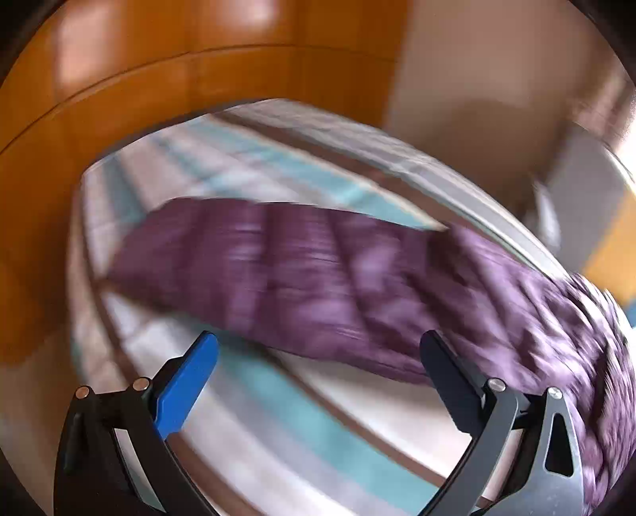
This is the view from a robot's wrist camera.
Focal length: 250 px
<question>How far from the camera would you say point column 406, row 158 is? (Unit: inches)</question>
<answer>15.2in</answer>
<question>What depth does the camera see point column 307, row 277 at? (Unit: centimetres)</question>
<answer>17.4cm</answer>
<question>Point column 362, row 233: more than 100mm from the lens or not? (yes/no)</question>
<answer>yes</answer>
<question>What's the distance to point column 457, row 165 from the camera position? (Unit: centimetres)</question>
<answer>112.9cm</answer>
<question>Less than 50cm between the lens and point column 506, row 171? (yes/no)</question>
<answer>no</answer>
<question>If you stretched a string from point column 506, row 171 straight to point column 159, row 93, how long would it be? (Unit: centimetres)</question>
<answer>151.4cm</answer>
